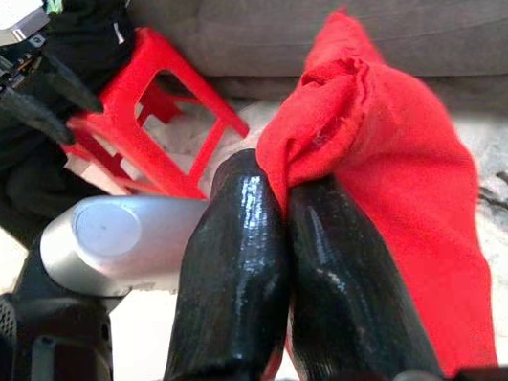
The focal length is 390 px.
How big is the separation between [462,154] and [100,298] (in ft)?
0.989

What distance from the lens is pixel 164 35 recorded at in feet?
3.127

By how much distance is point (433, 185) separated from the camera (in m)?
0.115

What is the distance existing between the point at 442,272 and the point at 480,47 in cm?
70.9

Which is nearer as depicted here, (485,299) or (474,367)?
(474,367)

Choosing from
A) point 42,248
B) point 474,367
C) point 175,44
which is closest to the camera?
point 474,367

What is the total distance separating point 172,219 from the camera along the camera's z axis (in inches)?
14.37

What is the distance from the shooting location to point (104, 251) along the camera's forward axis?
0.323 meters

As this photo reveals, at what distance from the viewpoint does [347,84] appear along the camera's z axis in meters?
0.074

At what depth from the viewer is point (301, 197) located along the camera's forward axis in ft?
0.211

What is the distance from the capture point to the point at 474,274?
0.120 meters

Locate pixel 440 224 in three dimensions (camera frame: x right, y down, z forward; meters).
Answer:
(0.055, 0.010, 0.116)

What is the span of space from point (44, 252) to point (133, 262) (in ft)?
0.232

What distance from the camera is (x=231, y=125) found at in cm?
111.7

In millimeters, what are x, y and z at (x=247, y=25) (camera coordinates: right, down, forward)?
(-15, -367, 852)

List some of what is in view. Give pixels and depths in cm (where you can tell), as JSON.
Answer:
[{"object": "red stool", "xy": [155, 116]}, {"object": "person", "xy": [73, 11]}, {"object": "red cloth", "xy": [400, 173], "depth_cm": 10.9}]

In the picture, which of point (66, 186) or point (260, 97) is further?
point (260, 97)

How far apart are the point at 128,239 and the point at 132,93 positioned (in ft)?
1.984
